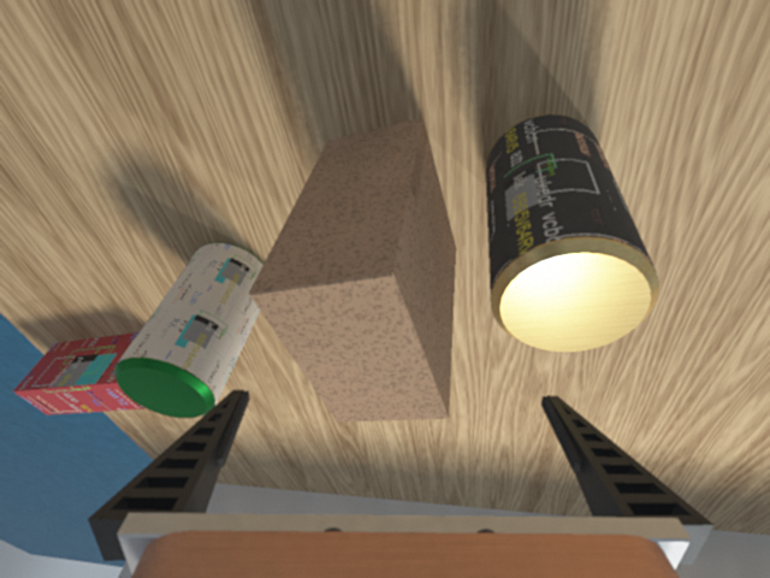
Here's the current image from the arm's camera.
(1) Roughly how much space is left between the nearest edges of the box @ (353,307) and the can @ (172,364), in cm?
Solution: 9.1
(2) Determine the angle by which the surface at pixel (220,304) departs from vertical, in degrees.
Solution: 0
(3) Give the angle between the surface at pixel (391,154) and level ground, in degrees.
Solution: 90
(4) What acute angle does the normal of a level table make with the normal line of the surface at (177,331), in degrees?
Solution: 90
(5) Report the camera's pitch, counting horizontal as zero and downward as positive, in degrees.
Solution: 45
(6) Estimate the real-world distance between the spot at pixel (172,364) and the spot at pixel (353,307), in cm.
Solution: 15.3
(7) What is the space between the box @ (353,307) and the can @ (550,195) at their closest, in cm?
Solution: 2.9
